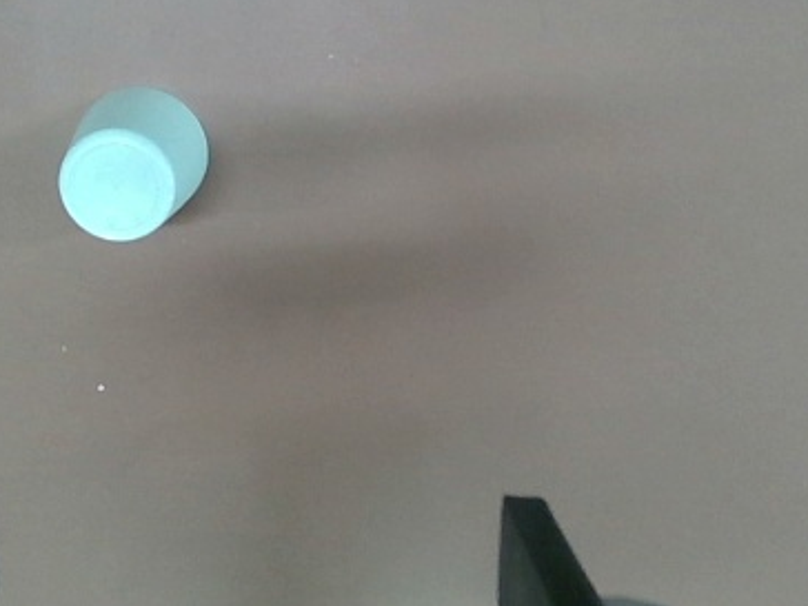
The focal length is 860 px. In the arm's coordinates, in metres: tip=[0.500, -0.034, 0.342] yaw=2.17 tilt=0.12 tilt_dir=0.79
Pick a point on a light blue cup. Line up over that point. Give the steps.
Light blue cup: at (136, 160)
Where the gripper would land: (272, 167)
Offset right in the picture ~ -0.064 m
Offset up in the picture ~ 0.020 m
Picture right, in the arm's axes = (cos(yaw), sin(yaw)) = (cos(2.17), sin(2.17)) = (-0.564, 0.826)
Picture up, in the arm's axes = (-sin(yaw), cos(yaw)) = (-0.826, -0.564)
Move = offset right * picture right + offset up * picture up = -0.064 * (-0.564, 0.826) + 0.020 * (-0.826, -0.564) = (0.020, -0.064) m
New position = tip + move = (0.500, -0.034) + (0.020, -0.064) = (0.520, -0.098) m
Length of the move = sqrt(0.020**2 + (-0.064)**2) = 0.067 m
Lined up to begin with (within 0.02 m)? 0.067 >= 0.02, so no
